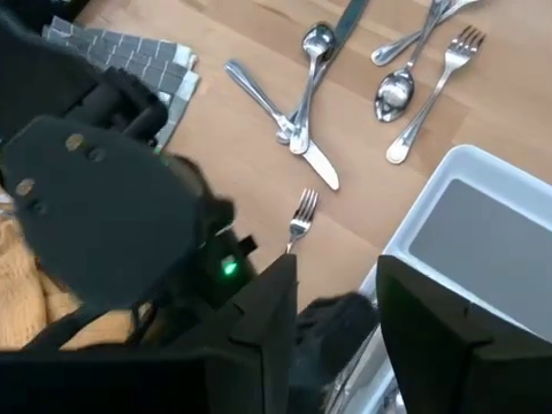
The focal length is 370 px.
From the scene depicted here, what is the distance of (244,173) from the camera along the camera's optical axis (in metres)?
0.436

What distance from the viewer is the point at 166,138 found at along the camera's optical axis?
46.6 centimetres

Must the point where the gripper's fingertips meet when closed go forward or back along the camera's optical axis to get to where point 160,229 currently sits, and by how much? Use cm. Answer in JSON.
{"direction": "forward", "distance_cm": 3.3}

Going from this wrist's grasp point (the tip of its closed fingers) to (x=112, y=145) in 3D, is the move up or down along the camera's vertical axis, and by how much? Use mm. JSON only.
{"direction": "up", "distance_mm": 41}

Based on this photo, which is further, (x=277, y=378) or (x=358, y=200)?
(x=358, y=200)

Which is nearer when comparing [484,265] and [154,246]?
[154,246]

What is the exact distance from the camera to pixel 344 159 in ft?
1.352

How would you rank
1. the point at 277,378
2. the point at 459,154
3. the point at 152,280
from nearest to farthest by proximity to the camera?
the point at 277,378
the point at 152,280
the point at 459,154

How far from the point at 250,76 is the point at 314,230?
8.27 inches

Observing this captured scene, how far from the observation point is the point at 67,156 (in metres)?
0.144

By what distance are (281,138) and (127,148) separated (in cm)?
30.1

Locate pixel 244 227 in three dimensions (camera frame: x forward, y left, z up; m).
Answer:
(0.420, 0.034, -0.022)

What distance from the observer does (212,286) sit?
21.1 cm

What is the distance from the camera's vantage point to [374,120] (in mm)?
415

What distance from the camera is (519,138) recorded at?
0.372m

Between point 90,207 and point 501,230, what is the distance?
14.22 inches

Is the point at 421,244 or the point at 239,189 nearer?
the point at 421,244

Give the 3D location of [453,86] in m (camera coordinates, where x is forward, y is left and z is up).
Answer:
(0.402, -0.199, 0.135)

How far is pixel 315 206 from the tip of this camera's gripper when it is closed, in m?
0.300

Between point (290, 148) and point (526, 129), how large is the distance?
0.831 ft

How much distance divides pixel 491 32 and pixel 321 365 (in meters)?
0.428

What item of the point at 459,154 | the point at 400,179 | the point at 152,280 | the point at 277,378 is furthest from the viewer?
the point at 400,179

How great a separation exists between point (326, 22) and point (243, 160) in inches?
7.98

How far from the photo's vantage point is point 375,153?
0.405 meters

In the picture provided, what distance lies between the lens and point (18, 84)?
0.203 m

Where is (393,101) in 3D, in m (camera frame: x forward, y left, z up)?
(0.407, -0.132, 0.118)

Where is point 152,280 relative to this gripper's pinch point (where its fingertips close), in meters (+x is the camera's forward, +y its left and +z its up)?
(0.033, 0.064, -0.009)
